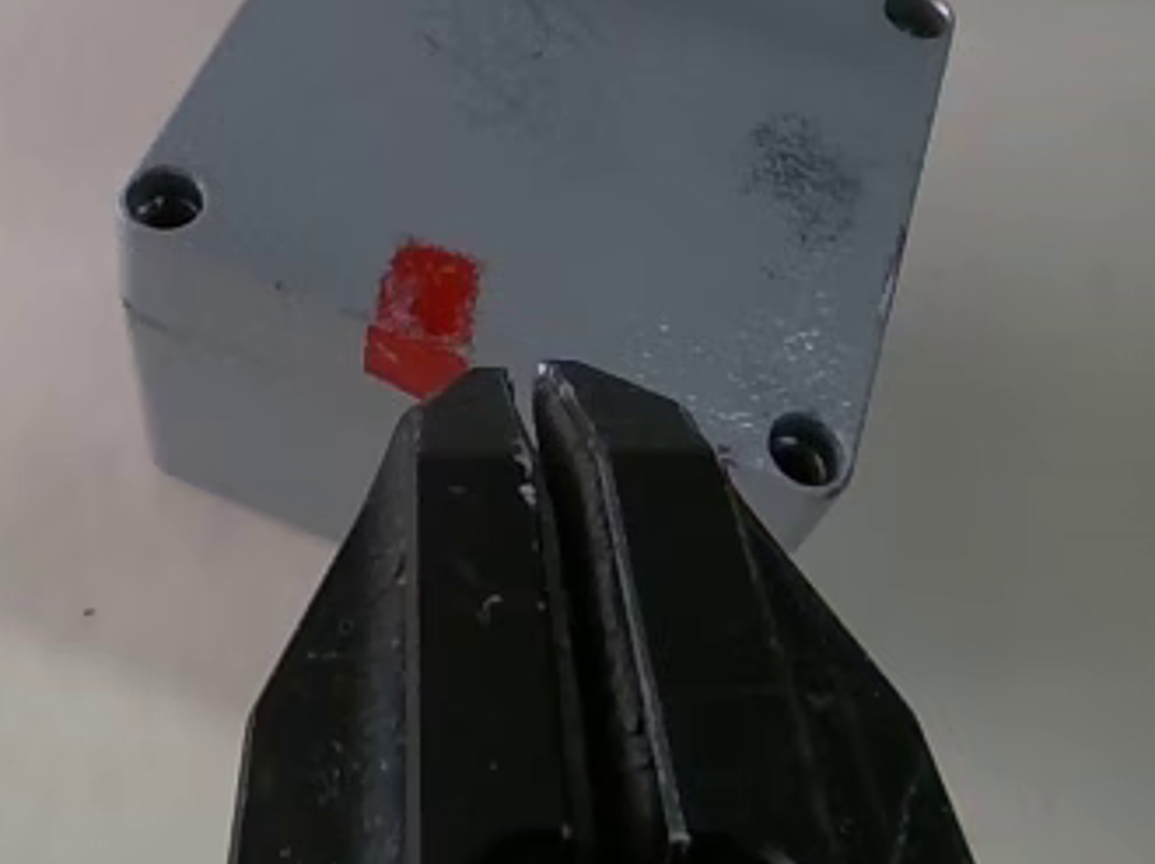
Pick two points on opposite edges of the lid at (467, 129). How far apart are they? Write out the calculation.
Actual size ~ 7.4 cm
Opposite edges: (210, 54), (898, 255)
Size in pixels = sqrt((898 - 210)**2 + (255 - 54)**2) = 717 px
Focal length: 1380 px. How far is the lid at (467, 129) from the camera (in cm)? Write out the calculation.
Distance = focal length * actual size / size in pixels = 1380 * 7.4 / 717 = 14.2 cm
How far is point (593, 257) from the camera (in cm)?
13.6
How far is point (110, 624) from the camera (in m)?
0.171
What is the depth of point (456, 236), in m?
0.137
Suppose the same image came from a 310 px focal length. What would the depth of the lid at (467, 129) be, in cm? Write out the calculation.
Distance = focal length * actual size / size in pixels = 310 * 7.4 / 717 = 3.2 cm
